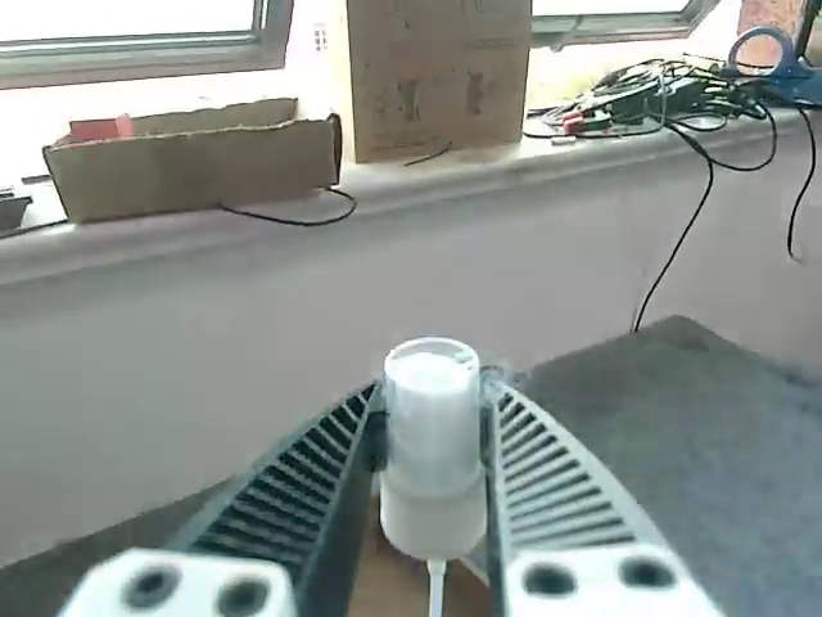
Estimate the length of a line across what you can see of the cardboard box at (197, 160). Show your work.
Actual size: about 18.9 cm
Edge pixels: (55, 179), (341, 141)
Size in the image = sqrt((341 - 55)^2 + (179 - 141)^2) = 289 px
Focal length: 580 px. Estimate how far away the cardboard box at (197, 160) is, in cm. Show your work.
Depth = focal length * actual size / size in the image = 580 * 18.9 / 289 = 37.9 cm
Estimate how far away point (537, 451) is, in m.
0.104
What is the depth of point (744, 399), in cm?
63.5
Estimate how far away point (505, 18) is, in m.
0.553
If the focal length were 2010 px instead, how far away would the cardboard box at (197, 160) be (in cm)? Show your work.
Depth = focal length * actual size / size in the image = 2010 * 18.9 / 289 = 131.4 cm
